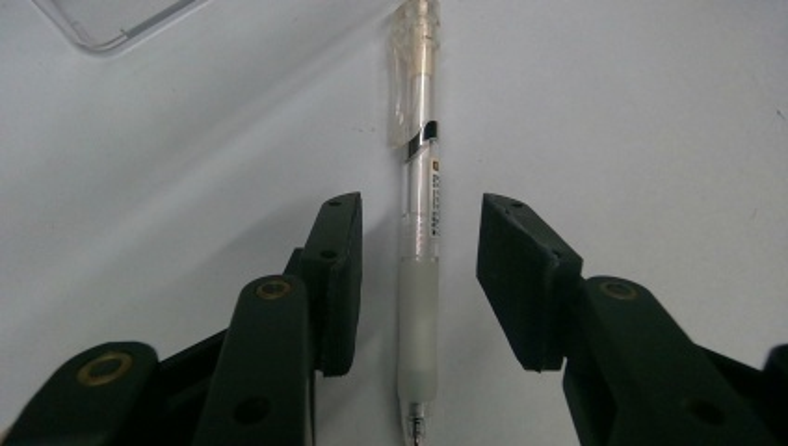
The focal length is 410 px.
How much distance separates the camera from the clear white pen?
About 0.134 m
